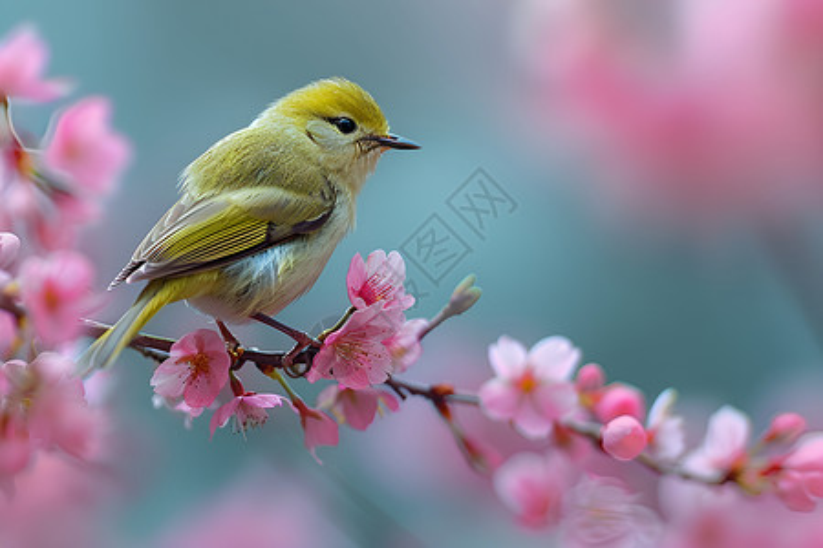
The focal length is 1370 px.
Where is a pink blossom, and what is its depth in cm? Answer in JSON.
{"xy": [531, 384], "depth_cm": 32.8}
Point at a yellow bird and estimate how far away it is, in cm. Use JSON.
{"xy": [258, 214], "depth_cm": 33.6}
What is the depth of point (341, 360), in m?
0.294
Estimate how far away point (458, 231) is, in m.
0.315
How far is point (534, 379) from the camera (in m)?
0.328
